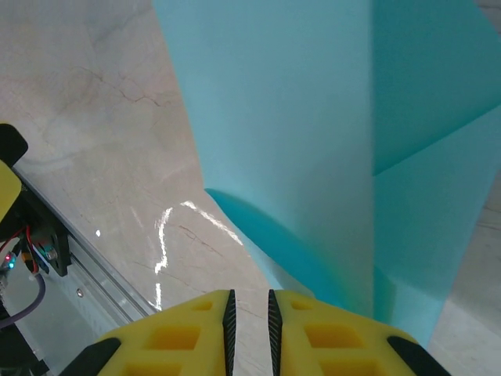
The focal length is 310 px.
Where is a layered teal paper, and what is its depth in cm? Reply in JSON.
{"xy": [310, 97], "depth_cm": 10.0}
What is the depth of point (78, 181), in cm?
24.2
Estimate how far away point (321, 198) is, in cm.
11.0
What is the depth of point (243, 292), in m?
0.156
